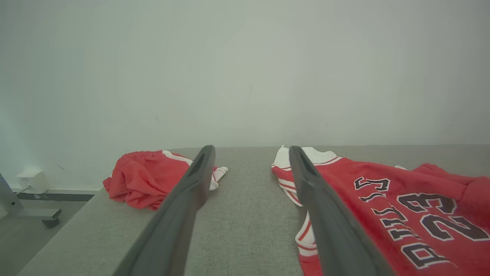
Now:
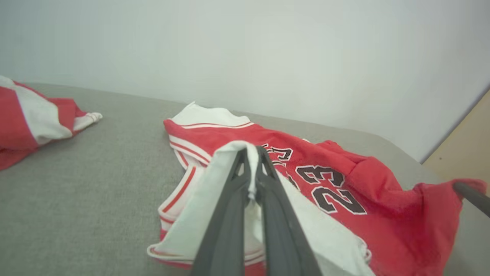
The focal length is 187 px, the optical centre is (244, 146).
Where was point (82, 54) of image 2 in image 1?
[194, 121]
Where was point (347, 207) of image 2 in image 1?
[465, 234]
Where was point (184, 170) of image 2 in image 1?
[298, 206]
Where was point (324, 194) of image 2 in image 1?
[435, 222]
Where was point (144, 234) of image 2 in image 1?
[284, 258]
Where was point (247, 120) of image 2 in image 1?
[334, 155]
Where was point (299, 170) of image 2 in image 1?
[401, 199]
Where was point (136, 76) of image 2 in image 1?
[230, 129]
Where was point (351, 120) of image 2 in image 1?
[451, 130]
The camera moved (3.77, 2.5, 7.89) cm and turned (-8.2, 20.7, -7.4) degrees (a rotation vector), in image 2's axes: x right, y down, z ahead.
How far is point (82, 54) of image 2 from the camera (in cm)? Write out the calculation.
Same point in image 1: (194, 121)
Lens distortion: too large to triangulate
Estimated depth ≈ 45.7 cm
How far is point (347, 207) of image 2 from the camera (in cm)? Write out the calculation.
Same point in image 1: (465, 234)
Lens distortion: too large to triangulate
Estimated depth ≈ 24.8 cm
